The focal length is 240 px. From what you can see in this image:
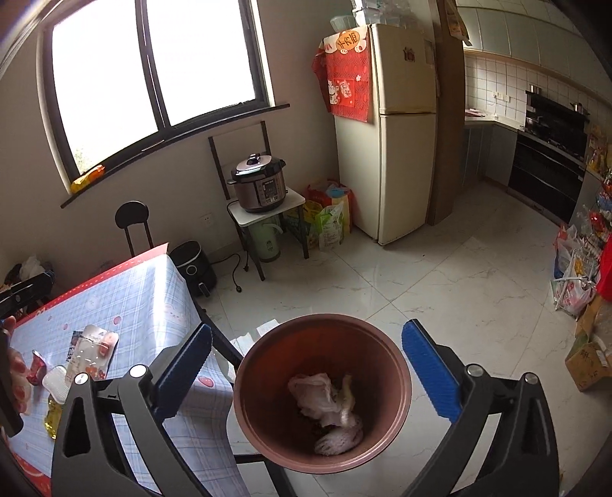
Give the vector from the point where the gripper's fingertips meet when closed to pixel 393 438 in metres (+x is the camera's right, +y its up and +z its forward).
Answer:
(0.112, -0.198, 0.086)

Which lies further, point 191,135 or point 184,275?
point 184,275

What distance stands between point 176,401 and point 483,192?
2837 millimetres

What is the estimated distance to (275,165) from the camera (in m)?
1.132

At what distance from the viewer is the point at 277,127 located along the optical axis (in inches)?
53.34

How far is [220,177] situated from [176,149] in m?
0.342

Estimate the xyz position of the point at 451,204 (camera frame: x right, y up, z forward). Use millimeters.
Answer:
(1216, 409, 1638)

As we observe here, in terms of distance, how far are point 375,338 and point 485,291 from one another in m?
1.248

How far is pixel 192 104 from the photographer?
1.138 m

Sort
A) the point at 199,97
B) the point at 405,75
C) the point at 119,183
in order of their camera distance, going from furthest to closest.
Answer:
1. the point at 199,97
2. the point at 119,183
3. the point at 405,75

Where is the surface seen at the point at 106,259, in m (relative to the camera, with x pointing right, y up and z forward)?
(-1.334, -0.032, 1.169)

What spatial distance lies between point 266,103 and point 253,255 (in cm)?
102.1

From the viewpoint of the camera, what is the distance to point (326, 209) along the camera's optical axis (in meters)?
1.454

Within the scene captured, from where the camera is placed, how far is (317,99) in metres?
1.348

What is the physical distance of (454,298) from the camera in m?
1.128

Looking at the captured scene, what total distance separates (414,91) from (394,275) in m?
1.087

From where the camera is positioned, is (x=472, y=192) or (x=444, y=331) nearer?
(x=444, y=331)

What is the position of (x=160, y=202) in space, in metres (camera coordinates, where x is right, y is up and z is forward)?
(-0.888, 0.321, 1.226)

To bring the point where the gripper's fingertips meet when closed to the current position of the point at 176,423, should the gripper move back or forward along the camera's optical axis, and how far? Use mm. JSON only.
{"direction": "forward", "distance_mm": 82}

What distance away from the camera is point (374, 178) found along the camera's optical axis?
4.218 ft

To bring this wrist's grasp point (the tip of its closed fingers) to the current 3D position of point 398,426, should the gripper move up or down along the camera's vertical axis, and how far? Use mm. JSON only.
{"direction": "down", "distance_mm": 187}

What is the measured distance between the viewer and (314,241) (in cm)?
158.5

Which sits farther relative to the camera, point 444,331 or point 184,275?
point 184,275

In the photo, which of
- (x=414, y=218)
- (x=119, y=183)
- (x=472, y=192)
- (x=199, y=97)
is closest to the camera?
(x=119, y=183)

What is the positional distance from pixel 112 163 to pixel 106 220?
0.358m

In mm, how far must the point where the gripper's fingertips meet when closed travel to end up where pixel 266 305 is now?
1224

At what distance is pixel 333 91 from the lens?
3.870ft
